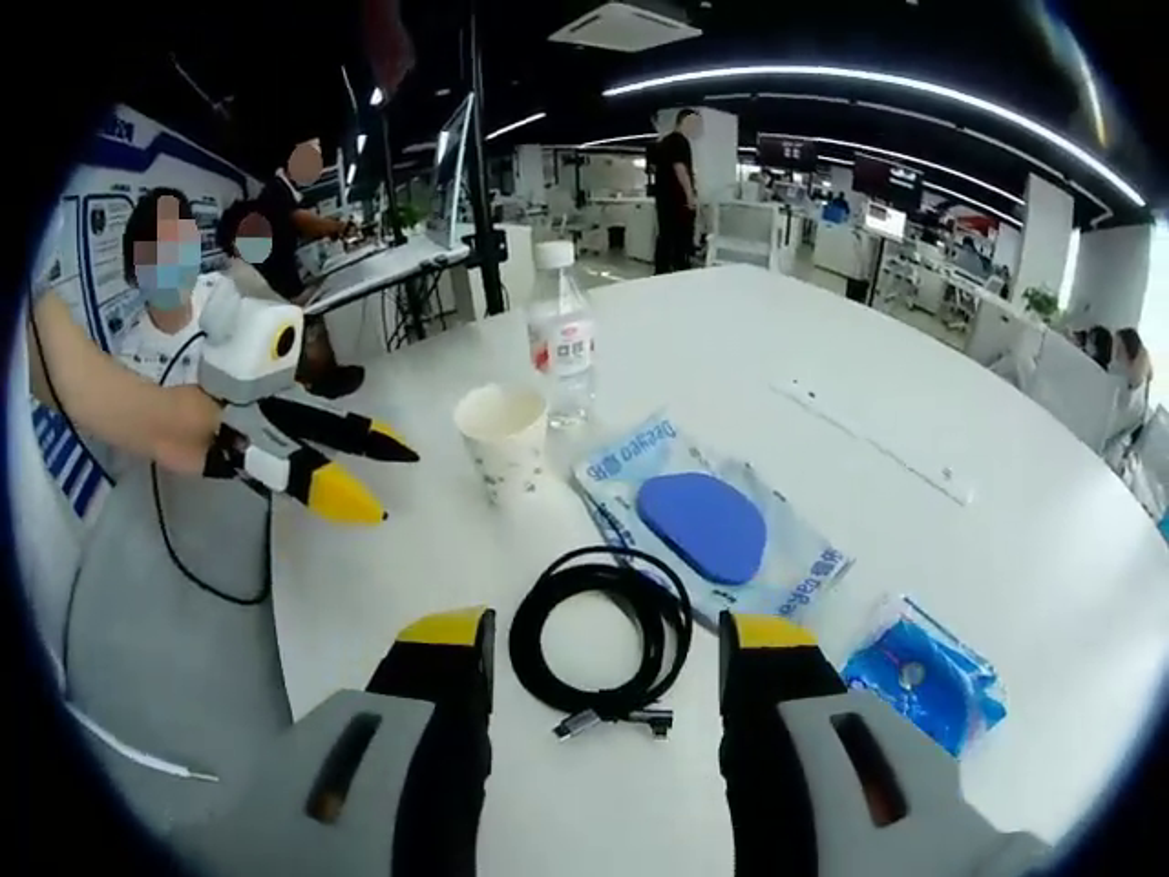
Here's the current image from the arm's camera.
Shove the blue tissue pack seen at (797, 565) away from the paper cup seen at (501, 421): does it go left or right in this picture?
right
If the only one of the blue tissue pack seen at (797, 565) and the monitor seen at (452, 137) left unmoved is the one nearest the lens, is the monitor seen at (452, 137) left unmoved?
no
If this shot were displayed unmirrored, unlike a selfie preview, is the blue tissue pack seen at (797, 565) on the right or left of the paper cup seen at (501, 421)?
right
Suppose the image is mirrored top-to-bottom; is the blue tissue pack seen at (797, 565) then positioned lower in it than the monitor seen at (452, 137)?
no
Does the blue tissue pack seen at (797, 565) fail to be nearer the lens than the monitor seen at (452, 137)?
no
